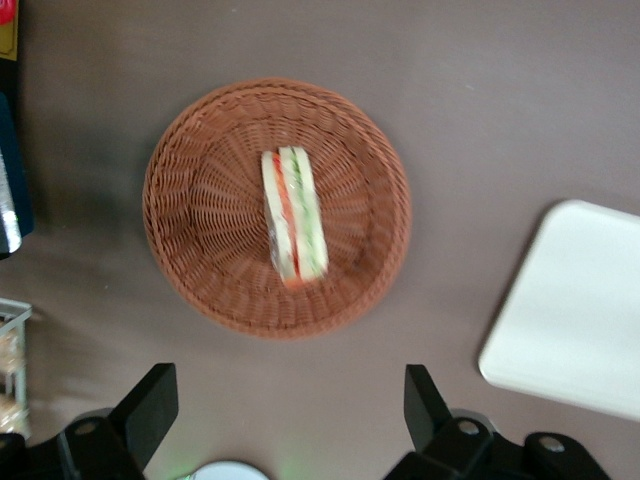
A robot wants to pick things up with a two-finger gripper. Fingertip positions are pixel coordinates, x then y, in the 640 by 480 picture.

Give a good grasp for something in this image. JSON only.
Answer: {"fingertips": [[271, 238], [327, 223]]}

